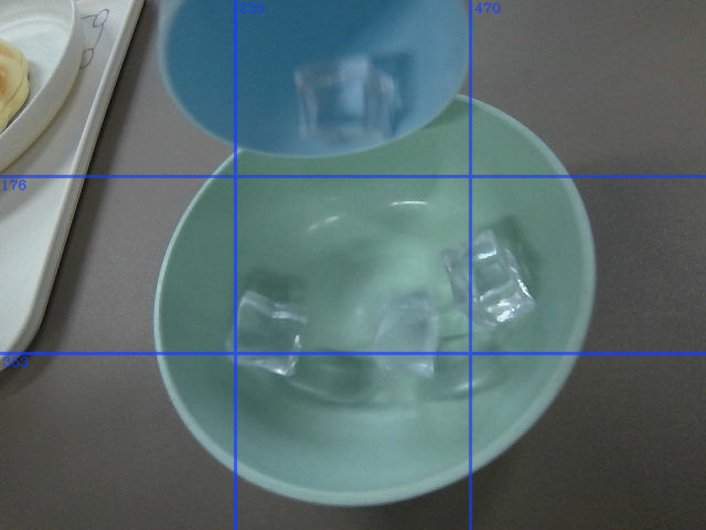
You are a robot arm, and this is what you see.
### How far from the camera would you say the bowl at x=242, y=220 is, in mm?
208 millimetres

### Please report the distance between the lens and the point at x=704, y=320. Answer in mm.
169 millimetres

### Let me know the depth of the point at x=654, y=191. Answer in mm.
193 millimetres

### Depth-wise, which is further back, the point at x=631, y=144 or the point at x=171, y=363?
the point at x=631, y=144

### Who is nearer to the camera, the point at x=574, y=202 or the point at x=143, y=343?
the point at x=574, y=202

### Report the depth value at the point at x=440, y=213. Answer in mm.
206 millimetres

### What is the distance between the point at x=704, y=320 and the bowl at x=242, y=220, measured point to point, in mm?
170 millimetres

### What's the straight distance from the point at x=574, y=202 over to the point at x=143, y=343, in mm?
188 millimetres

